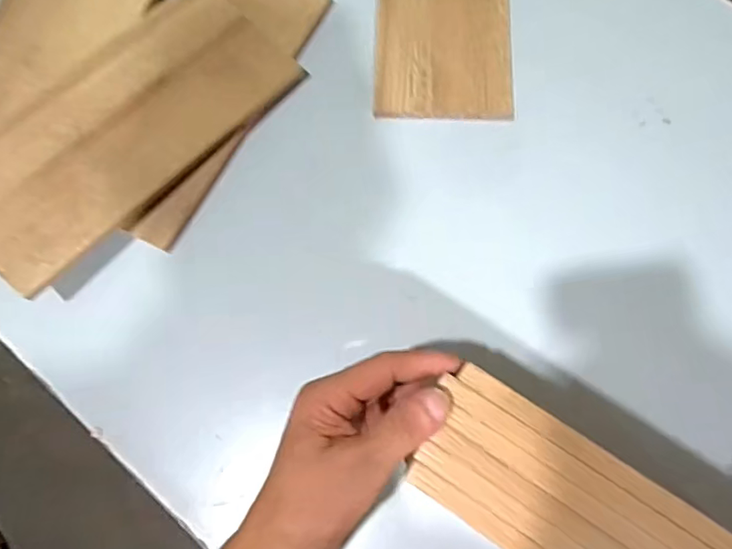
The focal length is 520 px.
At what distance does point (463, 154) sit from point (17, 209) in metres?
0.370

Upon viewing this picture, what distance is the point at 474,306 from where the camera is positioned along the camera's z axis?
458 millimetres

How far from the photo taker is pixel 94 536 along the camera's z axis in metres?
1.270

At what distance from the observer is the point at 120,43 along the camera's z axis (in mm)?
493

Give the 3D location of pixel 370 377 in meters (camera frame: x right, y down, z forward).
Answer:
(0.004, 0.058, 0.293)

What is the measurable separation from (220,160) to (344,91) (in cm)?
13.2

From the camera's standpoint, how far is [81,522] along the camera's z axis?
1281 mm

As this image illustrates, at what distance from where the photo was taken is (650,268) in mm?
440

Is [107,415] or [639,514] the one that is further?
[107,415]

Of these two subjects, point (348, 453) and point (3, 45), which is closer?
point (348, 453)

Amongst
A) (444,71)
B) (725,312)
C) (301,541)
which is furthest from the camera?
(444,71)

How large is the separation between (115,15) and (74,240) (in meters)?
0.222

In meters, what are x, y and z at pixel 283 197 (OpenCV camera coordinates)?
(-0.072, -0.071, 0.483)

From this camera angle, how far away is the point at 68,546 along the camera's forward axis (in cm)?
126.9

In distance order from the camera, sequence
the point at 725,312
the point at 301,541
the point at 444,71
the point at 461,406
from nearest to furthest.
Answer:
1. the point at 301,541
2. the point at 461,406
3. the point at 725,312
4. the point at 444,71

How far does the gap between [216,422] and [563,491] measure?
0.967ft

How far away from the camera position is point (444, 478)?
0.917 feet

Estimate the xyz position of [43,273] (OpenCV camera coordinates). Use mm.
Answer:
(-250, -1, 439)

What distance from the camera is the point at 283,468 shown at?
0.903 feet

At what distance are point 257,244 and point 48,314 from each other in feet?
0.577

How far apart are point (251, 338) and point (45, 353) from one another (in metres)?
0.161

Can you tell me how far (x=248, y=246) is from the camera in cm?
48.5
